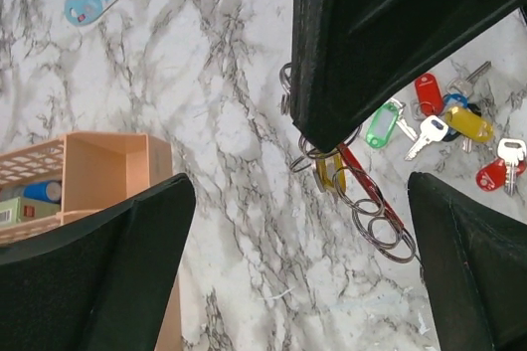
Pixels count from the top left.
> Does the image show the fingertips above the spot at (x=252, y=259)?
yes
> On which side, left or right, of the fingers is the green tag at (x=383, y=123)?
right
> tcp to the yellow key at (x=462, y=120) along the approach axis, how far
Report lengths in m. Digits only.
0.167
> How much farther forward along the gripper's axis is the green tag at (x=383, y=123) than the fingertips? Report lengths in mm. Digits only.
183
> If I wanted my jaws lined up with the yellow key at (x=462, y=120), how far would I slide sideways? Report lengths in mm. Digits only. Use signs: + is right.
146
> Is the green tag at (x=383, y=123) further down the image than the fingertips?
no
